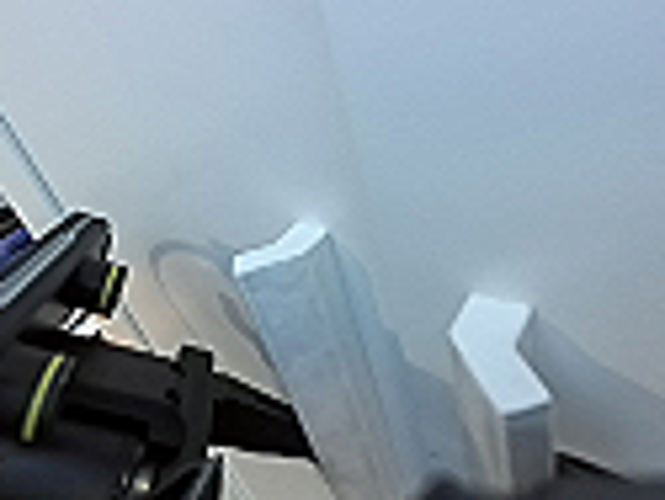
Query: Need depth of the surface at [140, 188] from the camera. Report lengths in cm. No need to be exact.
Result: The camera is 22 cm from the surface at [140, 188].
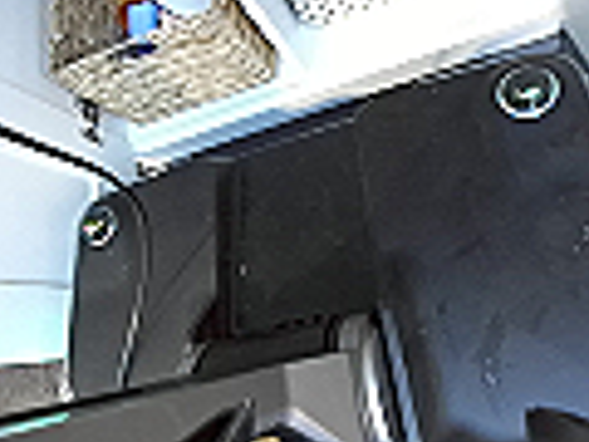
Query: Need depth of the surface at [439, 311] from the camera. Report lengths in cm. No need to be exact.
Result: The camera is 39 cm from the surface at [439, 311].
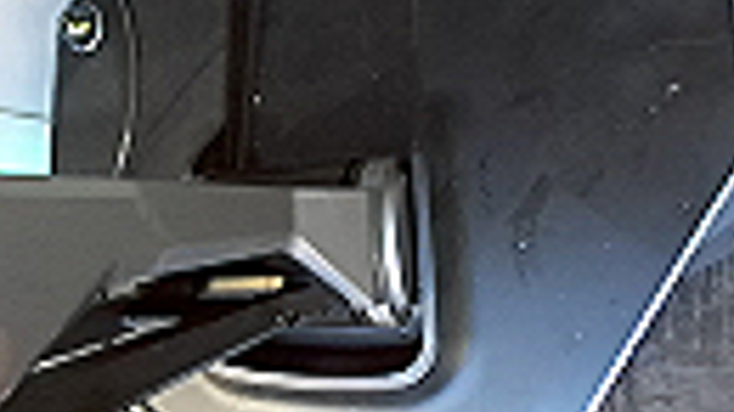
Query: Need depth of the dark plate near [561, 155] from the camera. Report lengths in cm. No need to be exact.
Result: The camera is 38 cm from the dark plate near [561, 155].
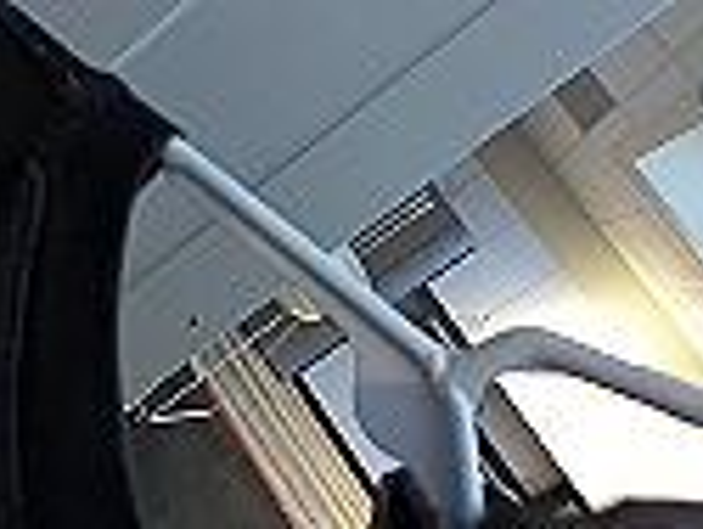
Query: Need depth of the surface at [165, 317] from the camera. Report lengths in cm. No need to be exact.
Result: The camera is 52 cm from the surface at [165, 317].
